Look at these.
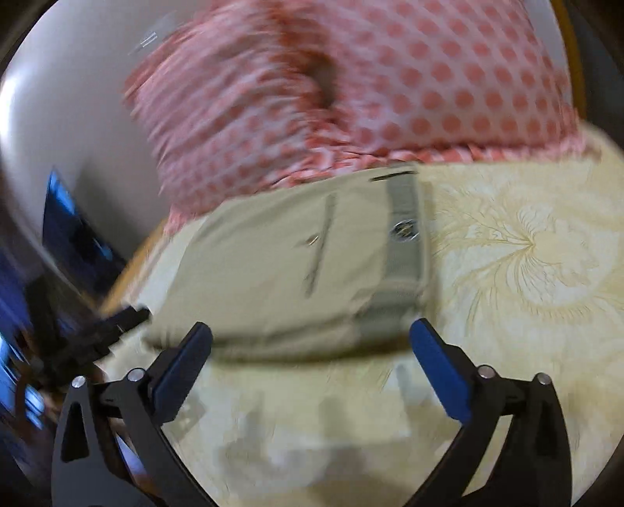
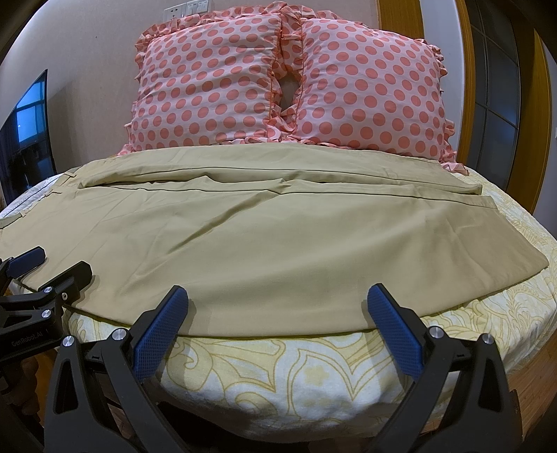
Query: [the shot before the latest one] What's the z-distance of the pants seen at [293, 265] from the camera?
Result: 229 mm.
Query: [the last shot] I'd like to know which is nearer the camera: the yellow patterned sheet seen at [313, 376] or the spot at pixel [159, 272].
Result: The yellow patterned sheet seen at [313, 376].
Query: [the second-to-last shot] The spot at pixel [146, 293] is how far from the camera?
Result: 386 mm.
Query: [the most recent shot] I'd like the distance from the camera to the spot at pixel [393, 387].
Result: 66 mm.
